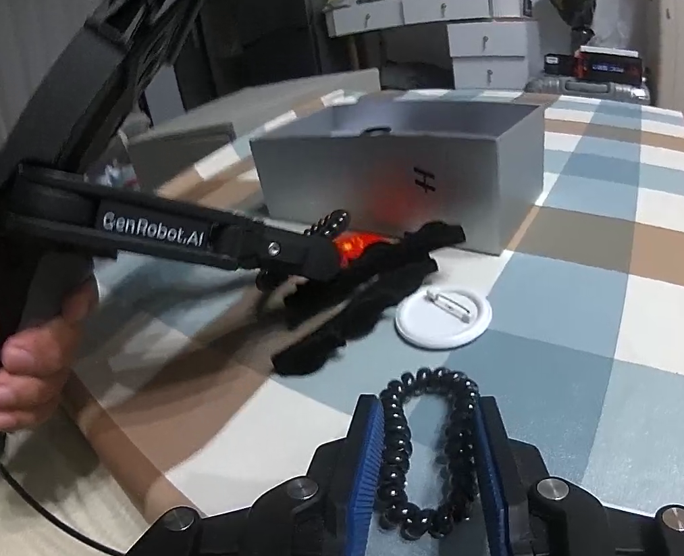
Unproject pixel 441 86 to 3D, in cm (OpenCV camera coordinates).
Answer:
(46.5, -97.6, 191.2)

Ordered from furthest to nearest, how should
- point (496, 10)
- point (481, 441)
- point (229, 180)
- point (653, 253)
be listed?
point (496, 10) → point (229, 180) → point (653, 253) → point (481, 441)

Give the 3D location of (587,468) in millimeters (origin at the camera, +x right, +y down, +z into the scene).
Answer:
(74, 60, 103)

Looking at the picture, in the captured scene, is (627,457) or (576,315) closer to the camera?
(627,457)

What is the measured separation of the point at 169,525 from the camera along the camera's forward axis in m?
0.062

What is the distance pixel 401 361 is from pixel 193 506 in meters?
0.099

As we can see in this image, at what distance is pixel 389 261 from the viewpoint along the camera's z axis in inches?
7.65

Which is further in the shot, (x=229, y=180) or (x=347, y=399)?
(x=229, y=180)

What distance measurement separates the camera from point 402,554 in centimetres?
9.9

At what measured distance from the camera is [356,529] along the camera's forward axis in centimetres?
6.6

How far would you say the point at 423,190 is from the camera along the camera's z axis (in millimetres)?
218

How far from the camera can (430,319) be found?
0.179 metres

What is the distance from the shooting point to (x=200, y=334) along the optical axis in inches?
8.46

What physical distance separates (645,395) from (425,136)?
157 millimetres

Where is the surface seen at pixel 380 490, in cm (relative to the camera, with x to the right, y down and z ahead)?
(0.9, 6.3, 11.2)

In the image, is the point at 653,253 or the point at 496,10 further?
the point at 496,10

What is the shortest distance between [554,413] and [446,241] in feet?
0.305

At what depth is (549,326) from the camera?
15.9 cm

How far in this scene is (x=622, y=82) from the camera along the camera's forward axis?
108.7cm

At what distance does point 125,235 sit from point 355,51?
2209 millimetres

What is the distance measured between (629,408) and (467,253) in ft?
0.409

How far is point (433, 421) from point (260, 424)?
6.7 cm

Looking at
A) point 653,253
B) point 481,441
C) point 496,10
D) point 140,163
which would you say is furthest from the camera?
point 496,10
